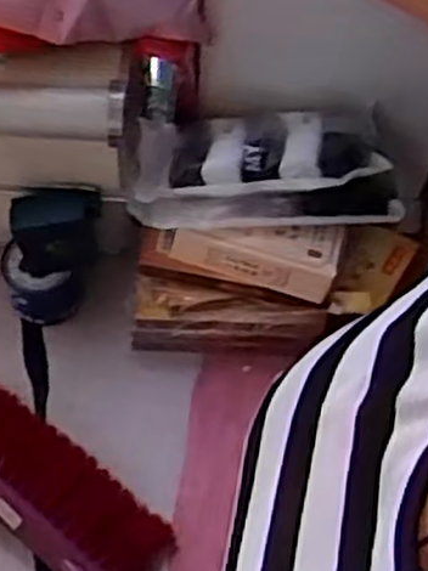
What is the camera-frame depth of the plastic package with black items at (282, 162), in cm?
79.4
